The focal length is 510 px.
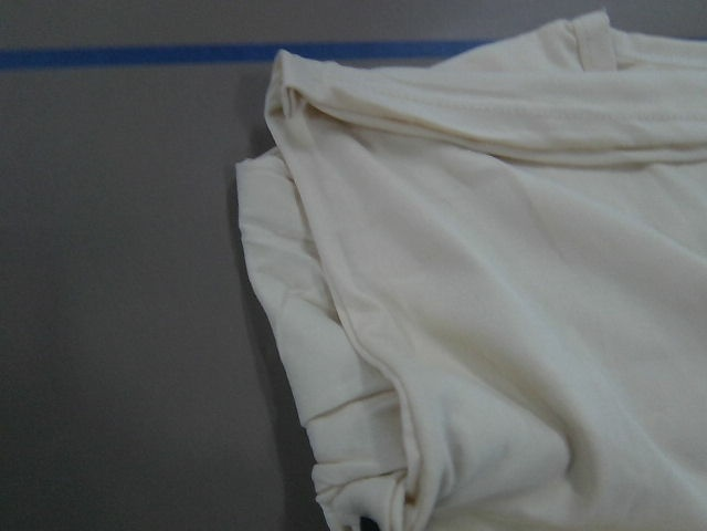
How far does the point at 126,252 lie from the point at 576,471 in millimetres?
191

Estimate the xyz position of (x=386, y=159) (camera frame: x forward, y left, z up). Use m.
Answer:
(0.224, -0.014, 0.047)

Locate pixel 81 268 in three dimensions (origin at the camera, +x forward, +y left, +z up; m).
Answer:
(0.202, 0.107, 0.000)

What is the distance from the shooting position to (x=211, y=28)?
24.0 centimetres

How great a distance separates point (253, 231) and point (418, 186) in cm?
7.3

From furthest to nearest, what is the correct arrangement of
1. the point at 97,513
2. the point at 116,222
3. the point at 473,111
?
the point at 473,111, the point at 116,222, the point at 97,513

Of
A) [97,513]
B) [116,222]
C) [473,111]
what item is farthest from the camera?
[473,111]

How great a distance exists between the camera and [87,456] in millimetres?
181

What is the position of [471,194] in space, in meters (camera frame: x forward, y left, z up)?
(0.225, -0.051, 0.032)

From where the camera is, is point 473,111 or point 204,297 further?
point 473,111

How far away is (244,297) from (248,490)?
7.1 centimetres

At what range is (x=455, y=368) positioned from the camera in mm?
193

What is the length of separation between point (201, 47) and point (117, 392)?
0.512ft

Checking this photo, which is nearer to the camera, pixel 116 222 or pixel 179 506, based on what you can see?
pixel 179 506

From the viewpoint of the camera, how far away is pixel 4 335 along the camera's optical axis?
0.189m

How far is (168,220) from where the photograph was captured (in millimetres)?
211

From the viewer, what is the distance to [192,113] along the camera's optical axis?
22.6 cm

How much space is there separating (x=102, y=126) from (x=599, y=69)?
23.6cm

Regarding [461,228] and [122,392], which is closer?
[122,392]

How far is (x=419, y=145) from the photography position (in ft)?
0.748

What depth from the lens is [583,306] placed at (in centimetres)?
21.6

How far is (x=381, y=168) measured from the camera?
0.221 metres
